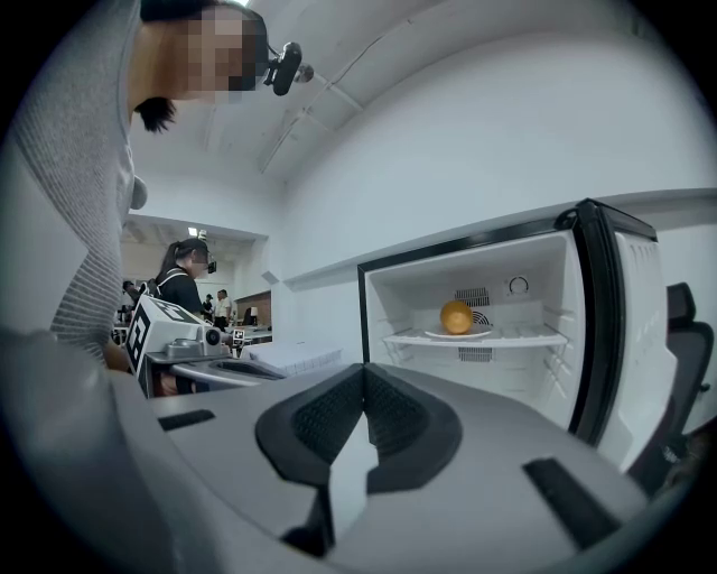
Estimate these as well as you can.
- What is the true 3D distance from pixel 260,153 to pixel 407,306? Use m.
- It comes to 3.112 meters.
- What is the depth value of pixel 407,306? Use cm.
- 49.1 centimeters, roughly.
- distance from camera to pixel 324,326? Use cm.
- About 157.7 centimeters.
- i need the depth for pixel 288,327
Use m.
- Around 1.996 meters.
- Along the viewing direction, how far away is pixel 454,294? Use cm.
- It's roughly 45.0 centimeters from the lens.
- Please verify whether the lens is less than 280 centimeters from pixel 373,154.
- yes
